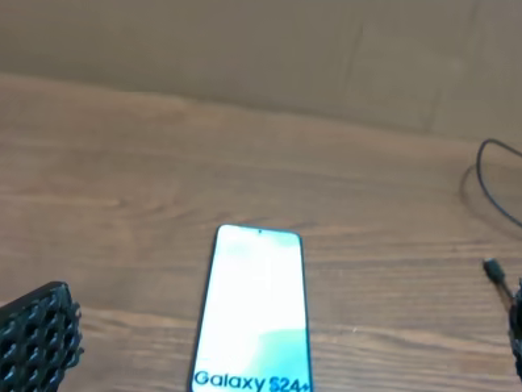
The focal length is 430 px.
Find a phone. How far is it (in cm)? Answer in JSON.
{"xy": [253, 341], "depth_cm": 28.1}
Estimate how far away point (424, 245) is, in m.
0.419
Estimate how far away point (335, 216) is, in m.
0.433
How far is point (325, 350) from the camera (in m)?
0.297
